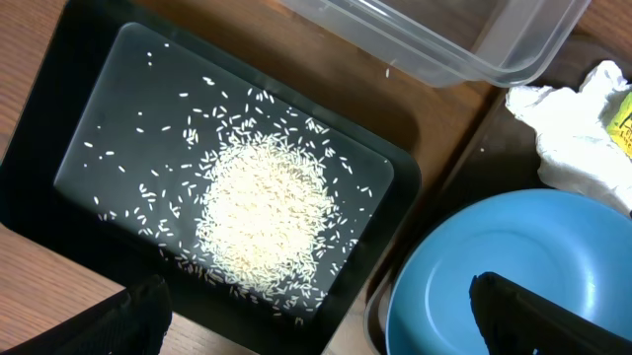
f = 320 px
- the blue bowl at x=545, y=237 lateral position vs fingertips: 18.5 centimetres right
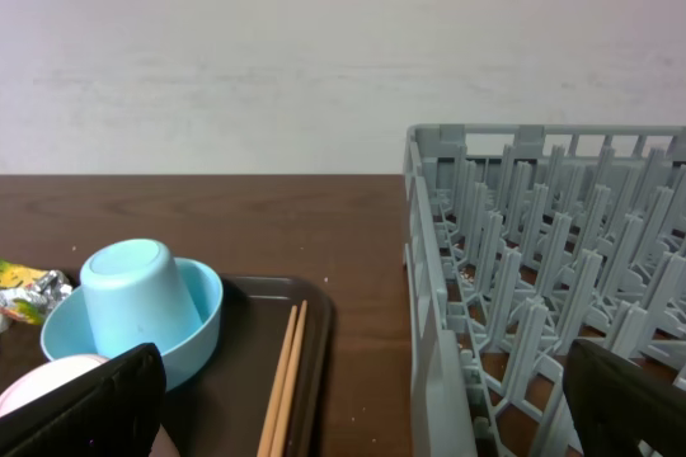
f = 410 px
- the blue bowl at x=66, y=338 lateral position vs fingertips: 20.0 centimetres left
